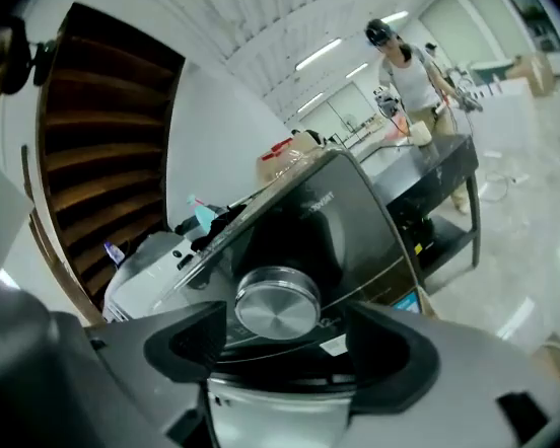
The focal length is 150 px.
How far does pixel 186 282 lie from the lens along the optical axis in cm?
12.6

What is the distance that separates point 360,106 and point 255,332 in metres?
7.450

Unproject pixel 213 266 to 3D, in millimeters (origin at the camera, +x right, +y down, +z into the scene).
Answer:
(-53, 33, 115)

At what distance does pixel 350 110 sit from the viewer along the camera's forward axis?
4.957 m

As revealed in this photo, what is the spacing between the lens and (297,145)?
88.5 cm

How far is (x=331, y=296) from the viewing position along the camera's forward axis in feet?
0.372

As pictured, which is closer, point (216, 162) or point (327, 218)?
point (327, 218)

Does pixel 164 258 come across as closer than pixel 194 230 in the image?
Yes

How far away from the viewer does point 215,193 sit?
1.591 meters

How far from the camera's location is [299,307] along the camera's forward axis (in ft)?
0.315

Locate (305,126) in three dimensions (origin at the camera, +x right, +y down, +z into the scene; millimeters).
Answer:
(993, -3834, 5378)

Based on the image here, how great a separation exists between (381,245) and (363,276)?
1.09 inches

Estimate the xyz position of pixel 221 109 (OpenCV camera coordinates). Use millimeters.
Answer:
(-589, -1146, 1288)

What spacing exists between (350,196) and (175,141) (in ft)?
6.356

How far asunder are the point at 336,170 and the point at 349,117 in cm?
707.0

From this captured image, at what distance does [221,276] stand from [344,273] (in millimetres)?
96

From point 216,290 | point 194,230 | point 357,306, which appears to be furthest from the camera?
point 194,230

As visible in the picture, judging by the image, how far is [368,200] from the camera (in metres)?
0.090

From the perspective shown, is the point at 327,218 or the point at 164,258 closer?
the point at 327,218

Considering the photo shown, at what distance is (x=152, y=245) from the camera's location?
628 millimetres

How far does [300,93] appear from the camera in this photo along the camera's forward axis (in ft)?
13.373

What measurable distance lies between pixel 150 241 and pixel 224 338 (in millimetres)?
835

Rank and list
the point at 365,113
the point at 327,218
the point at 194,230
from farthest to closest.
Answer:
the point at 365,113 > the point at 194,230 > the point at 327,218
